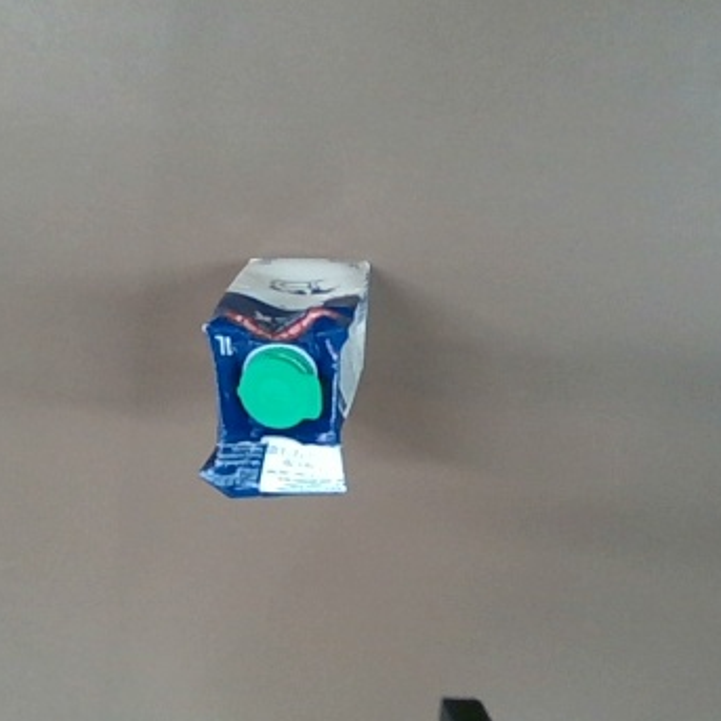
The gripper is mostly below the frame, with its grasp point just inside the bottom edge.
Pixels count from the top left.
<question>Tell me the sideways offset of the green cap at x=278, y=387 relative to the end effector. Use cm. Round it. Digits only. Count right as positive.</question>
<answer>+2</answer>
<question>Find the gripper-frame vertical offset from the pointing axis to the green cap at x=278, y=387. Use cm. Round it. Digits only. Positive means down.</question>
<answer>-5</answer>
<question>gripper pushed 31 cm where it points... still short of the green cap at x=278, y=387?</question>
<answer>No.</answer>
